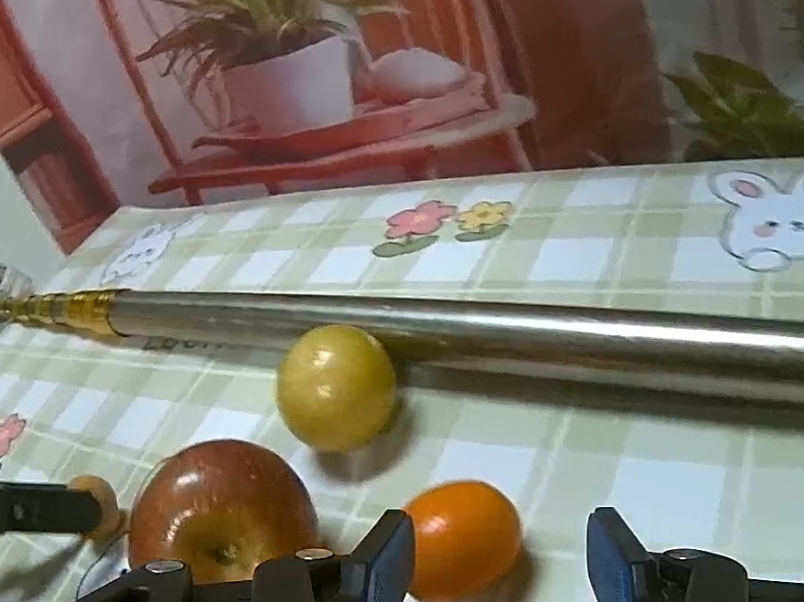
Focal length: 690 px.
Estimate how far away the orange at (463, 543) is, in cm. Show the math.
Physical span ≈ 3.3 cm
Opposite edges: (460, 482), (467, 596)
Span in pixels = sqrt((467 - 460)^2 + (596 - 482)^2) = 114 px
Depth = focal length * physical span / span in pixels = 690 * 3.3 / 114 = 20.0 cm
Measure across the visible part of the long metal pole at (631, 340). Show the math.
Physical span ≈ 2.6 cm
Opposite edges: (628, 386), (634, 312)
Span in pixels = sqrt((634 - 628)^2 + (386 - 312)^2) = 74 px
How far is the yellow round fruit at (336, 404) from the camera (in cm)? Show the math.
Physical span ≈ 4.7 cm
Opposite edges: (336, 325), (336, 451)
Span in pixels = 451 - 325 = 126 px
Depth = focal length * physical span / span in pixels = 690 * 4.7 / 126 = 25.7 cm
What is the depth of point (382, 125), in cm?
61.0
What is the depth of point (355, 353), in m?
0.248
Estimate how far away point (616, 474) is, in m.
0.225
